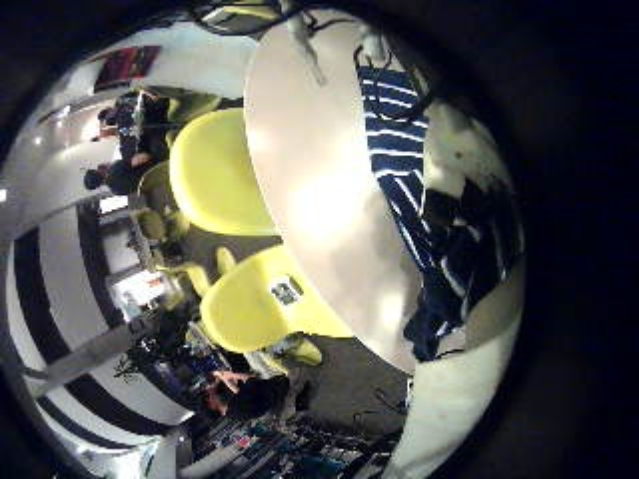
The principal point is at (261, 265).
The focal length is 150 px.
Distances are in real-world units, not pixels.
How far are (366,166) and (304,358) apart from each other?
5.706ft

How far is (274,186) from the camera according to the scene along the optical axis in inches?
9.57

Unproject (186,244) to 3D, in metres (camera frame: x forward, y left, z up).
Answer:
(2.814, 1.462, 0.424)

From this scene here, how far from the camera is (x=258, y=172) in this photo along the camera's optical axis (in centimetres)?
25.2

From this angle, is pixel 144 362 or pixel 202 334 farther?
pixel 144 362

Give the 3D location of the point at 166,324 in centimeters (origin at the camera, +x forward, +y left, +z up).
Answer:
(297.3, 213.7, -136.0)

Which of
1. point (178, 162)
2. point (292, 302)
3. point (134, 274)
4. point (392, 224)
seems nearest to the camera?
point (392, 224)

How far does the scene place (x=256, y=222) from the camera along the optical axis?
41.8 centimetres

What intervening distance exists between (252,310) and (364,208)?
0.707 meters

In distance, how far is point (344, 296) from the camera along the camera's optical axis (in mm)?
229

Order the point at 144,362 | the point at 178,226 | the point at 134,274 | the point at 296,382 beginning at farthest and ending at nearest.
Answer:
the point at 134,274 > the point at 144,362 > the point at 178,226 > the point at 296,382

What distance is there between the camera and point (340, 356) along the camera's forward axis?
3.943ft

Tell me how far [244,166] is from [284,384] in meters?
1.478

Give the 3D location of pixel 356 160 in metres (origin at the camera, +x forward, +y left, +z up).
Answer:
(0.145, -0.125, 0.136)

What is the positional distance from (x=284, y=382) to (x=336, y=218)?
137.4cm

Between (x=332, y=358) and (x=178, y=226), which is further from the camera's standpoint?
(x=178, y=226)

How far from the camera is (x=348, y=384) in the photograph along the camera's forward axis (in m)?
1.223

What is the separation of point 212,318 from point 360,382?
1.672 metres

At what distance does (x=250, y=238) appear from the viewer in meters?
1.526

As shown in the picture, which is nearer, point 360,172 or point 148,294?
point 360,172

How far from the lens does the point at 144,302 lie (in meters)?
5.178

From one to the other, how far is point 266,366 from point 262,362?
0.053 meters

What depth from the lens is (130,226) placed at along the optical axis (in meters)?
4.365
